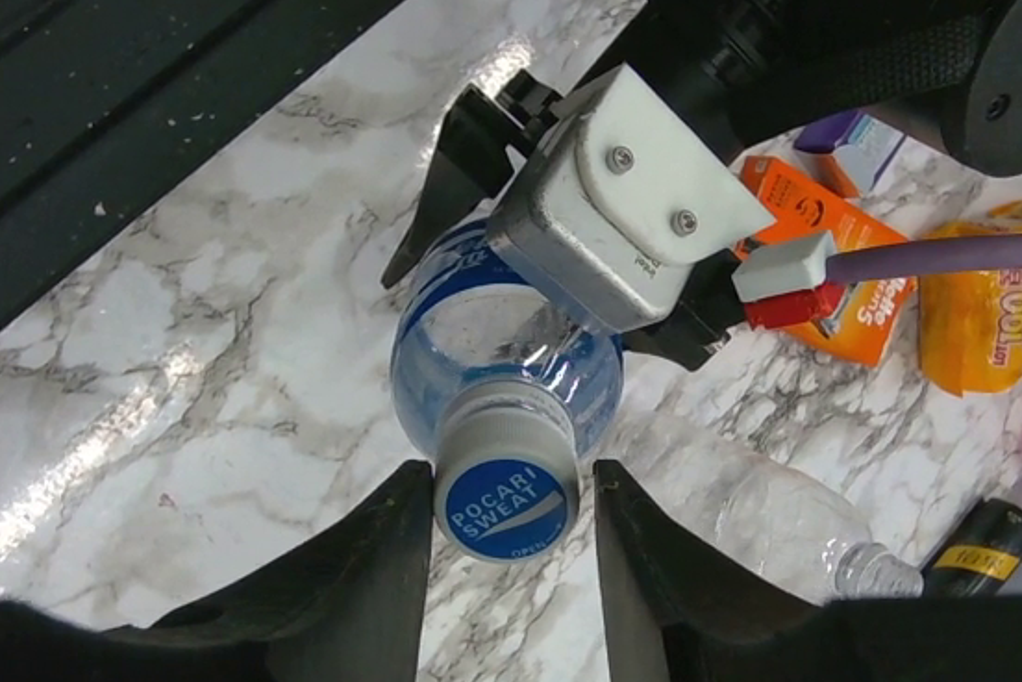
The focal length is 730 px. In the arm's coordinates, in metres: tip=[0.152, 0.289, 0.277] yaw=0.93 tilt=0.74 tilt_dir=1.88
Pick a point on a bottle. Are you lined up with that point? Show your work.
Bottle: pixel (506, 388)
Going straight down, the gripper lands at: (512, 478)
Error right in the image: about 0.005 m
Error up in the image: about 0.015 m
Image right, in the arm's axes = (cos(yaw), sin(yaw)) = (cos(0.93), sin(0.93)) = (0.598, 0.802)
Image up, in the arm's axes = (-sin(yaw), cos(yaw)) = (-0.802, 0.598)
Move = error right * image right + error up * image up = 0.005 * (0.598, 0.802) + 0.015 * (-0.802, 0.598) = (-0.009, 0.013) m
Goal = tip + move = (0.152, 0.289) + (-0.009, 0.013) = (0.143, 0.302) m
Distance to move = sqrt((-0.009)^2 + 0.013^2) = 0.016 m
Lined up (within 0.02 m)? 0.016 < 0.02, so yes
